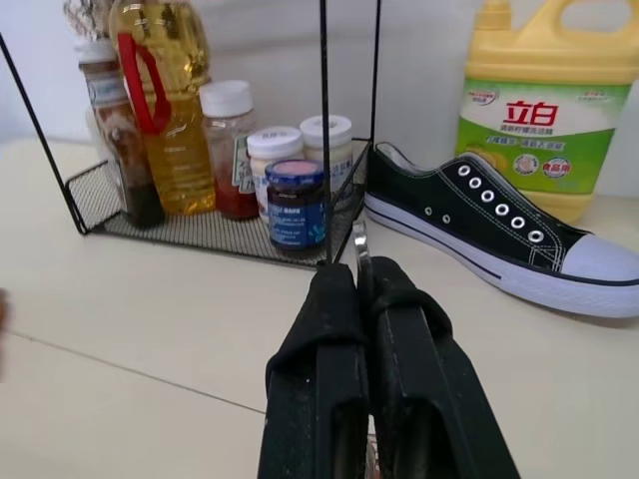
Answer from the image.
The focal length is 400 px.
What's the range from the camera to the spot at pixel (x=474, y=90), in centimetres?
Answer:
Its depth is about 40.8 centimetres.
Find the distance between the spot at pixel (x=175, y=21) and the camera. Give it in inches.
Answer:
Its depth is about 15.7 inches.
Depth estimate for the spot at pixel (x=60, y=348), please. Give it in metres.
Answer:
The depth is 0.317 metres.
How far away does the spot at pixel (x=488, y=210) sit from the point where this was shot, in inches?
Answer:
14.1 inches from the camera.
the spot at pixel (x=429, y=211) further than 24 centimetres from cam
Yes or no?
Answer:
Yes.
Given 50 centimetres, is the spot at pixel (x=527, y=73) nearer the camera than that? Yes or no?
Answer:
Yes.
